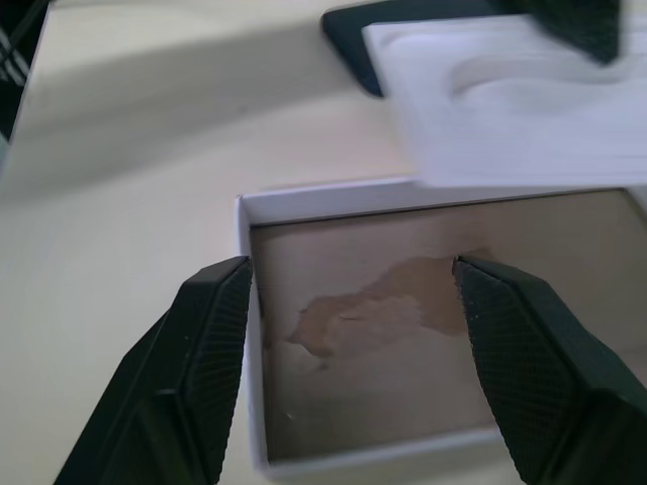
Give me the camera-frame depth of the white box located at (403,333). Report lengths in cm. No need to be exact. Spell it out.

fourteen centimetres

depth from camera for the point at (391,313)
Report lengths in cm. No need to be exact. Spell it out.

fifteen centimetres

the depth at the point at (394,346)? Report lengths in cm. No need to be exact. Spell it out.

fourteen centimetres

